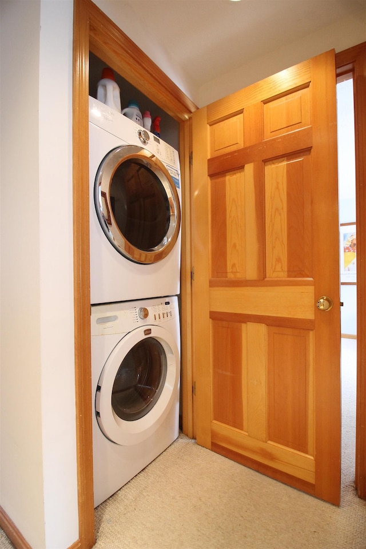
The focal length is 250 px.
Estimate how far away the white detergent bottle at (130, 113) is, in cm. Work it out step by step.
Edge pixels: (121, 111), (142, 124)
Physical size ≈ 13.1 cm
Apparent size = √((142 - 121)² + (124 - 111)²) = 25 px
Distance = focal length · physical size / apparent size = 250 · 13.1 / 25 = 131.0 cm
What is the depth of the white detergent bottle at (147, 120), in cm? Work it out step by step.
Edge pixels: (147, 111), (147, 130)
Physical size ≈ 11.1 cm
Apparent size = 130 - 111 = 19 px
Distance = focal length · physical size / apparent size = 250 · 11.1 / 19 = 146.1 cm
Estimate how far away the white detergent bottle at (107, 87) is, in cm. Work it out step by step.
Edge pixels: (108, 67), (111, 108)
Physical size ≈ 19.1 cm
Apparent size = √((111 - 108)² + (108 - 67)²) = 41 px
Distance = focal length · physical size / apparent size = 250 · 19.1 / 41 = 116.5 cm
